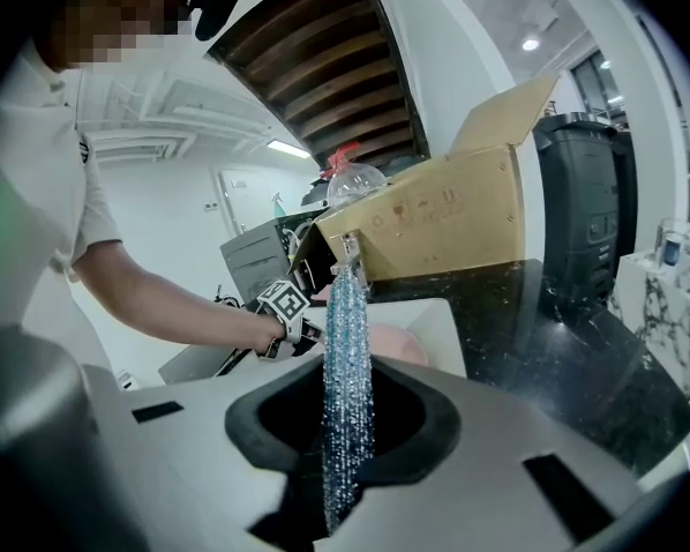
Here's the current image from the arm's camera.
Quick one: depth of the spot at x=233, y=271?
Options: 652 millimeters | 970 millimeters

970 millimeters

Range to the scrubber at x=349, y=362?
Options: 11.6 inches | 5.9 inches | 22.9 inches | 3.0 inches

3.0 inches

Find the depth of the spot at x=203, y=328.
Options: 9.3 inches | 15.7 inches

9.3 inches

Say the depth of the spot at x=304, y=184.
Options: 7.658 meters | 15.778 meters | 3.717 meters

3.717 meters

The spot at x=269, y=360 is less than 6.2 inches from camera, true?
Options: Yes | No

No

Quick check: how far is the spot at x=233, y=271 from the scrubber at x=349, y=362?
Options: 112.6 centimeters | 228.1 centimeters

112.6 centimeters

